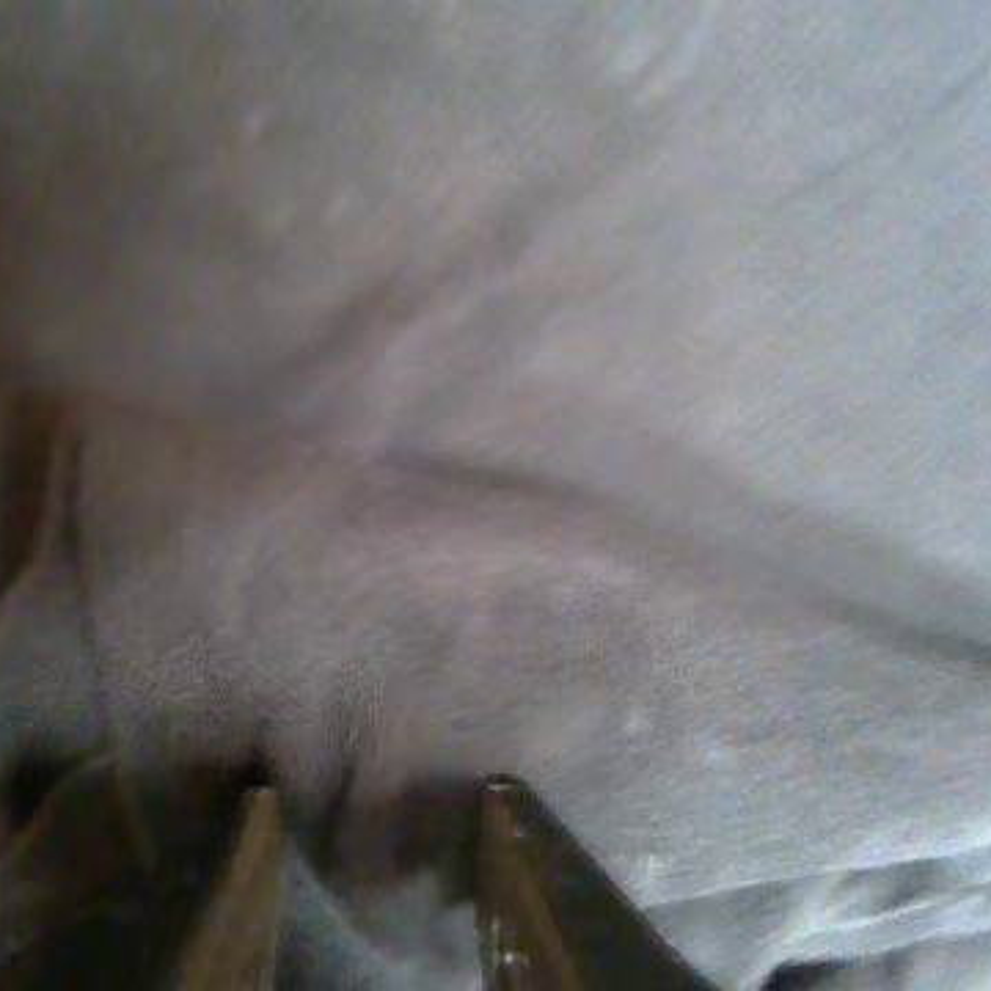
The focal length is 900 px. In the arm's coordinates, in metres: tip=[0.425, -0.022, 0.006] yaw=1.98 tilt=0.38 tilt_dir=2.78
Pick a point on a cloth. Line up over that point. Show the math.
Cloth: at (389, 397)
Going straight down, the gripper lands at: (349, 756)
Gap right in the picture ≈ 0.005 m
Gap up in the picture ≈ 0.042 m
Picture right, in the arm's axes = (cos(yaw), sin(yaw)) = (cos(1.98), sin(1.98)) = (-0.398, 0.917)
Picture up, in the arm's axes = (-sin(yaw), cos(yaw)) = (-0.917, -0.398)
Move = gap right * picture right + gap up * picture up = 0.005 * (-0.398, 0.917) + 0.042 * (-0.917, -0.398) = (-0.041, -0.012) m
Goal = tip + move = (0.425, -0.022) + (-0.041, -0.012) = (0.384, -0.034) m
Distance to move = sqrt((-0.041)^2 + (-0.012)^2) = 0.043 m
Lined up before the move (within 0.02 m)? 0.043 >= 0.02, so no
